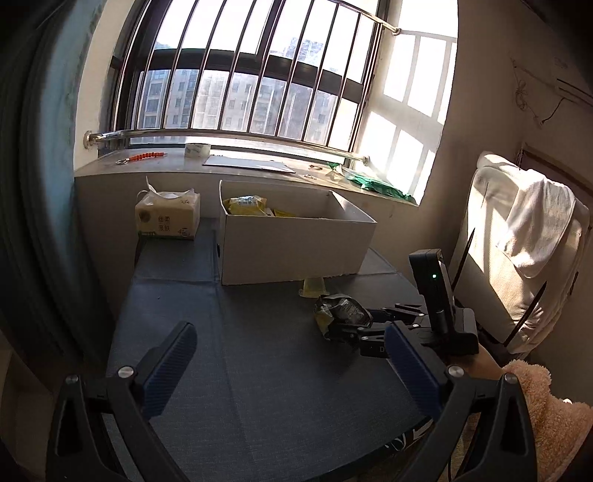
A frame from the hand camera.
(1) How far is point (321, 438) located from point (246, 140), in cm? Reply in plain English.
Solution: distance from point (321, 438) to point (246, 140) is roughly 105.9 cm
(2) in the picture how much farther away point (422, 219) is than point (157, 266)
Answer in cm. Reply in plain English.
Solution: From the camera, point (422, 219) is more distant than point (157, 266) by 47.7 cm.
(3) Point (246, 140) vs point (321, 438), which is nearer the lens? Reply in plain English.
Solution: Between point (246, 140) and point (321, 438), the one more in the foreground is point (321, 438).
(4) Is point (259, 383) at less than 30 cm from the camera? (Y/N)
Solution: Y
